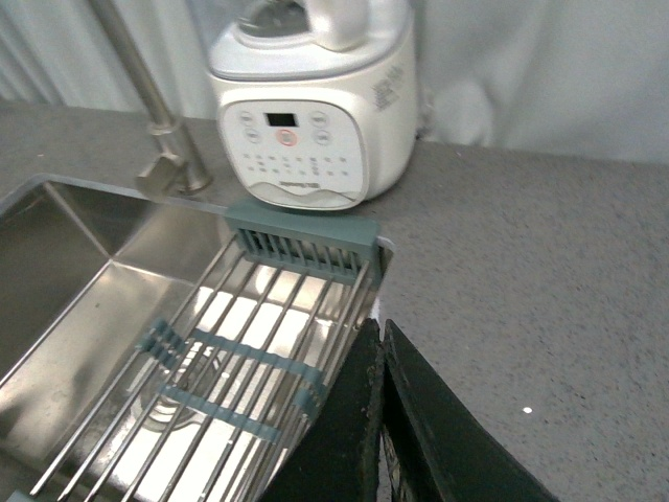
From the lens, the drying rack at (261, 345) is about 47.1cm away.
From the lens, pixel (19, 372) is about 62.6cm away.
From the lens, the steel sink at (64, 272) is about 69.5cm away.
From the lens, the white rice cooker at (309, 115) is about 36.9cm away.
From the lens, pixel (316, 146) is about 39.4cm away.
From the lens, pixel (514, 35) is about 45.0cm away.
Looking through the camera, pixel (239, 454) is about 39.7cm away.
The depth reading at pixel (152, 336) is 42.3cm.
